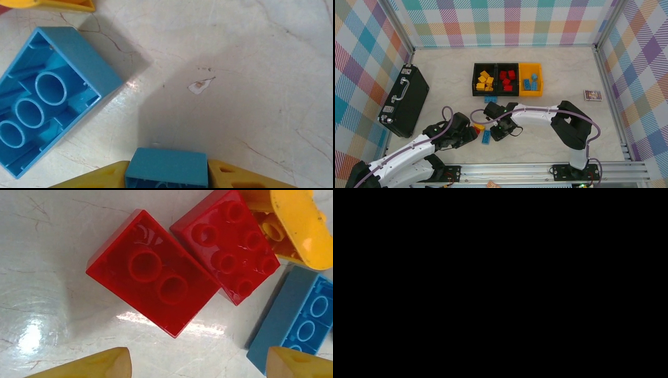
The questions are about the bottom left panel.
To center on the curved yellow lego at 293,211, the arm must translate right.
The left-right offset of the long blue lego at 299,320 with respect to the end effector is 5.9cm right.
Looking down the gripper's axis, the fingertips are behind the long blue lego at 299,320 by 4.4cm.
